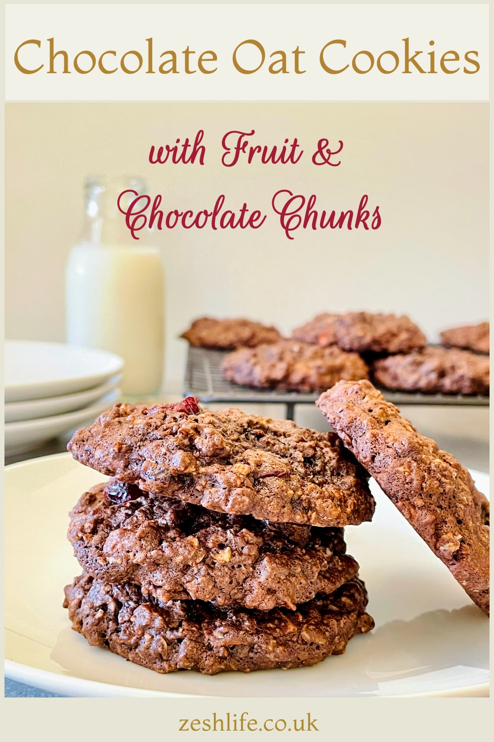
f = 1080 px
[request] What is the Euclidean distance between the white plate at x=55, y=369 and the glass milk bottle at x=117, y=289 (cm)?
[reply] 8.4 cm
[request] How far away from the viewer does the wire cooling rack at x=230, y=393 sit (cm)?
[reply] 57.6 cm
[request] Which one's nearer, the surface at x=33, y=295 or the white plate at x=55, y=369?
[reply] The white plate at x=55, y=369
[request] depth from camera for the cookie on cooling rack at x=292, y=366
Measure in cm.
[reply] 59.6 cm
[request] The surface at x=225, y=341 and the surface at x=130, y=501: which is further from the camera?
[reply] The surface at x=225, y=341
